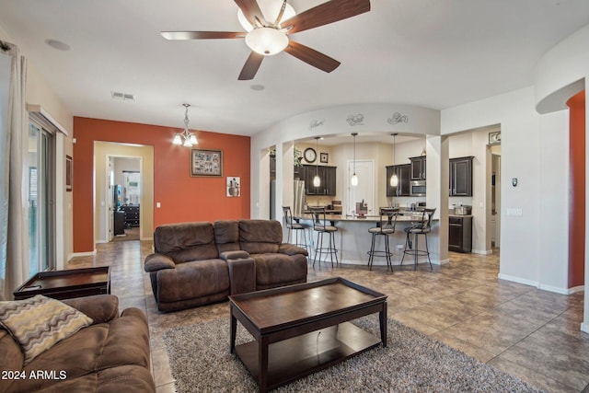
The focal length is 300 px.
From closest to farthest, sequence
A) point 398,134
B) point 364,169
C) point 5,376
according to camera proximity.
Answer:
point 5,376 < point 398,134 < point 364,169

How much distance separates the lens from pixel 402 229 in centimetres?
555

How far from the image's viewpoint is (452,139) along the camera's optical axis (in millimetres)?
7273

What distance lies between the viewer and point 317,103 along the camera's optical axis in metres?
5.29

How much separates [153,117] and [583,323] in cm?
723

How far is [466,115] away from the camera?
513 cm

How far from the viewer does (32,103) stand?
3.71 meters

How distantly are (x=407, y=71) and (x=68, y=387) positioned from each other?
4.31 m

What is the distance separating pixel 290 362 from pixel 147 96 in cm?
459

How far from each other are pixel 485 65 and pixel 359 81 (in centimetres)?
154

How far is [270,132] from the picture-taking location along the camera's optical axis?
23.1 ft

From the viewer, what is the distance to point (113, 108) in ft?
18.1

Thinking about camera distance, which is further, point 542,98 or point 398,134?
point 398,134

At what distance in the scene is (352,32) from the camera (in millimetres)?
2930

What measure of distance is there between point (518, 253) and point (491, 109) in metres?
2.29

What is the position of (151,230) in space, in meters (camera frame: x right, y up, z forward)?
(-4.05, -0.96, 8.37)

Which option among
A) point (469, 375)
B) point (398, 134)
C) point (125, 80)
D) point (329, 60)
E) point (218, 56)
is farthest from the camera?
point (398, 134)

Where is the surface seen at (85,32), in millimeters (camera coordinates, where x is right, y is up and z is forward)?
(-2087, 1633, 2949)

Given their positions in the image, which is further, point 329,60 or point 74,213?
point 74,213

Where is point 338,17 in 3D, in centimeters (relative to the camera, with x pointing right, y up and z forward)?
(31, 128, 211)

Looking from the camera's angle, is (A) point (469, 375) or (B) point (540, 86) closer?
(A) point (469, 375)

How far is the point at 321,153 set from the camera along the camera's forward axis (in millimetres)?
9344

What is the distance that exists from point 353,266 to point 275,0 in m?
4.33
